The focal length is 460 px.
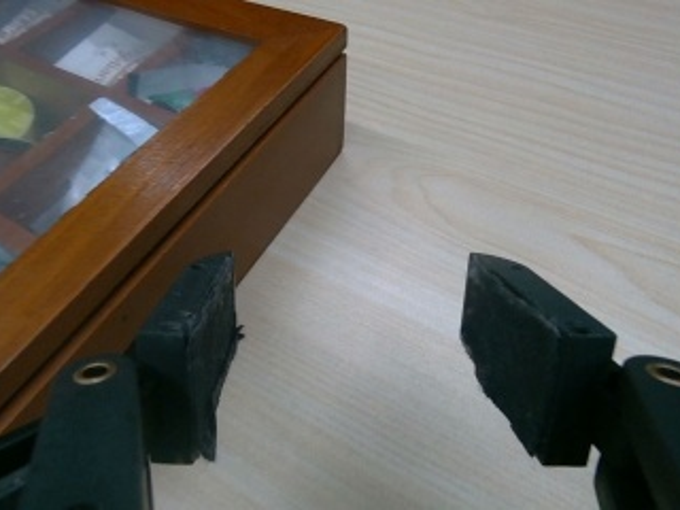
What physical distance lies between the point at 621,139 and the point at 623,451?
0.214 m

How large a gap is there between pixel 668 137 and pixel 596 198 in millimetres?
63

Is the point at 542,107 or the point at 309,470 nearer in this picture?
the point at 309,470

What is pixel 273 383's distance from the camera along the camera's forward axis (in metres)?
0.160

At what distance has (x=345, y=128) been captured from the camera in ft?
0.776

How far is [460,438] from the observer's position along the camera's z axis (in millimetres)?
152

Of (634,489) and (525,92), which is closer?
(634,489)

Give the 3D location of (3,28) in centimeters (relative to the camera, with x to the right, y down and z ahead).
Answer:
(-15.3, -10.3, 19.8)

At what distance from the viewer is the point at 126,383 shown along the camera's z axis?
6.1 cm

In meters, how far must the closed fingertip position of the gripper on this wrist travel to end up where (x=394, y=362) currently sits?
0.065

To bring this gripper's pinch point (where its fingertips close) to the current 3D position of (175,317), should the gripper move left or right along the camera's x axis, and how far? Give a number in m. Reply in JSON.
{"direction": "left", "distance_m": 0.027}

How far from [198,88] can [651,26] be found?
0.938 ft

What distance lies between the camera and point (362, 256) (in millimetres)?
192

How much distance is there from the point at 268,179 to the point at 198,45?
0.213ft

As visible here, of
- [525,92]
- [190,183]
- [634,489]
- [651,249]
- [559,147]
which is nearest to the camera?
[634,489]

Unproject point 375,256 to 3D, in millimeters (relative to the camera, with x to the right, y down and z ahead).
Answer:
(14, 0, 192)

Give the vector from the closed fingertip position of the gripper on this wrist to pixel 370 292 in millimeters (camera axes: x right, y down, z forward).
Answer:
(11, 8, 70)

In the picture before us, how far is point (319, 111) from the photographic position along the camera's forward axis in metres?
0.183

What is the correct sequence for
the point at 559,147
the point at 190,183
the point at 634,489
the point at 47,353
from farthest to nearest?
the point at 559,147, the point at 190,183, the point at 47,353, the point at 634,489

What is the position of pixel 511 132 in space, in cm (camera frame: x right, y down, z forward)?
(8.5, -6.1, 23.7)

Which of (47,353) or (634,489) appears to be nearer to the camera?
(634,489)

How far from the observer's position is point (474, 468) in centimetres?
14.7

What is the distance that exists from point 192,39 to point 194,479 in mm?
164

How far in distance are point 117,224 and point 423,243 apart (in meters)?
0.122

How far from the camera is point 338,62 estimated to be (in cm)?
18.2

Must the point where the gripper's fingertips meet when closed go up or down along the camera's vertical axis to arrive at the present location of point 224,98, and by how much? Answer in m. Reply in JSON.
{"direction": "up", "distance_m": 0.059}

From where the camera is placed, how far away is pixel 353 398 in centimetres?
15.8
